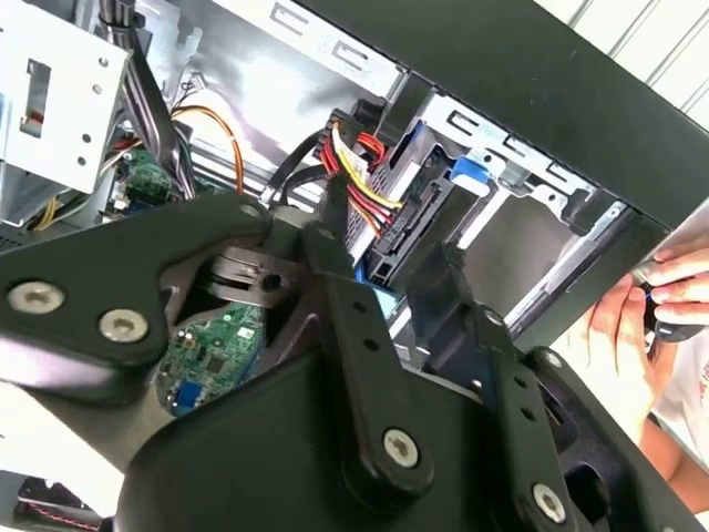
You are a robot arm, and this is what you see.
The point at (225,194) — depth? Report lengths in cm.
11 centimeters.
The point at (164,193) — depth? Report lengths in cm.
33 centimeters.
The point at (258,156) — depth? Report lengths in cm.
34 centimeters.
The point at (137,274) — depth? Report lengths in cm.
7 centimeters.
